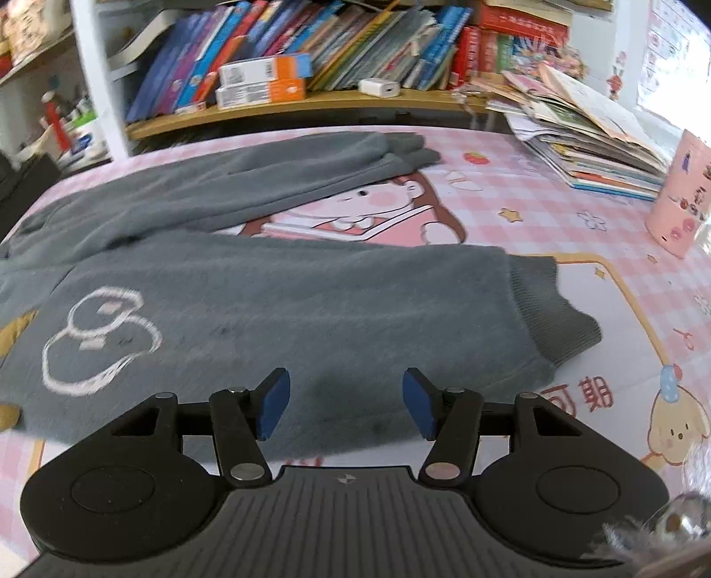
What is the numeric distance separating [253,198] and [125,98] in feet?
1.54

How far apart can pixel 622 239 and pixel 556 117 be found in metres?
0.18

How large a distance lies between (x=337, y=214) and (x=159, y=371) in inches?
8.04

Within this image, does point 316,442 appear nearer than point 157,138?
Yes

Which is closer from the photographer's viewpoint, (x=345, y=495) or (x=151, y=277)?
(x=345, y=495)

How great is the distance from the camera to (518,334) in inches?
7.51

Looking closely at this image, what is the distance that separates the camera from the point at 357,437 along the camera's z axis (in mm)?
162

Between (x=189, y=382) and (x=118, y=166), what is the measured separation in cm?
48.4

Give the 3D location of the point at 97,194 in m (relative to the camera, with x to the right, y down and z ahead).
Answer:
(-0.331, -0.135, 0.342)

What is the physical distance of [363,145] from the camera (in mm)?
362

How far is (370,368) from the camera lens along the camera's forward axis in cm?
18.5

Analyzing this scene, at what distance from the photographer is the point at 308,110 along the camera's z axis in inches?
19.47

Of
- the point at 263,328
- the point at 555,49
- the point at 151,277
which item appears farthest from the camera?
the point at 555,49

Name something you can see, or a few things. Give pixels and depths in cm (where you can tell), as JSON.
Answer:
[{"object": "ribbed cuff", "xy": [556, 311], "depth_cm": 19.9}, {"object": "pink cylinder", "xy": [680, 196]}, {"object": "white outline drawing", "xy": [97, 338], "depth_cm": 19.9}]

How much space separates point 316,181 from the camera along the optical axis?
0.33 metres

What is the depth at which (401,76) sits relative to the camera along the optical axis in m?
0.49

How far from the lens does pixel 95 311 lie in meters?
0.21

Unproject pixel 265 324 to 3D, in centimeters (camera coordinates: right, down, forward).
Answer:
(-5.0, 1.9, 20.9)
